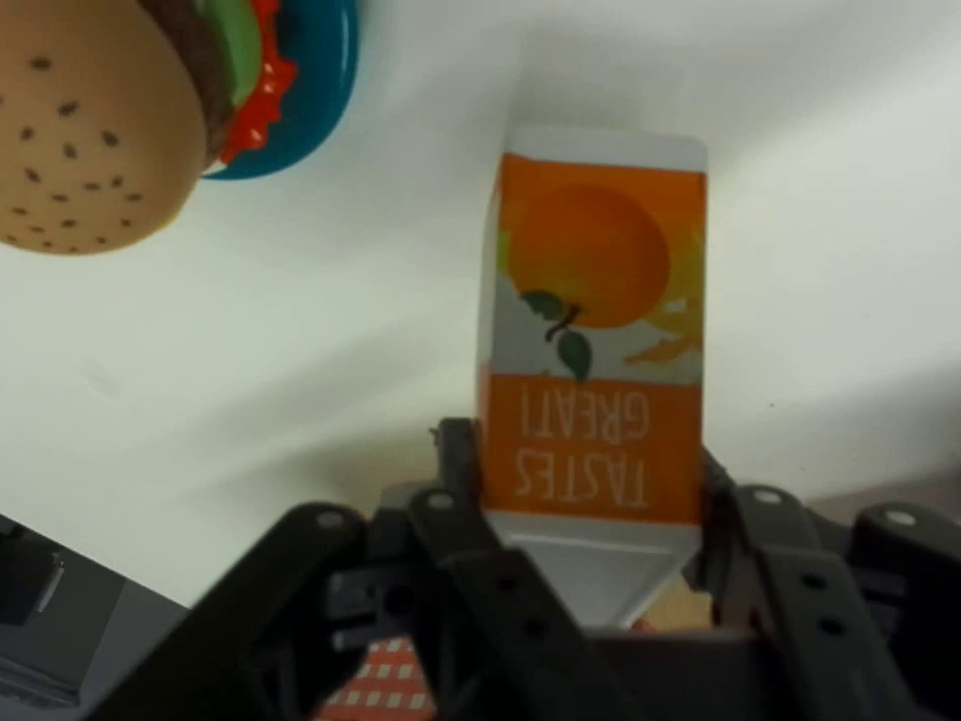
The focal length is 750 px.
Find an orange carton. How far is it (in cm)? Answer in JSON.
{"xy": [599, 304], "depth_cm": 14.1}
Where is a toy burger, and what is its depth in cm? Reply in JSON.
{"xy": [26, 121], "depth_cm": 11.8}
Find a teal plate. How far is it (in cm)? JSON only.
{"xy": [329, 92], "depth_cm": 16.7}
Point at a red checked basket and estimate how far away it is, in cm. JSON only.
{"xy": [385, 682], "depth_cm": 26.0}
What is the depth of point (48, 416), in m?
0.361
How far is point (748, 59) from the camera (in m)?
0.150
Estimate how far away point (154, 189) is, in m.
0.135
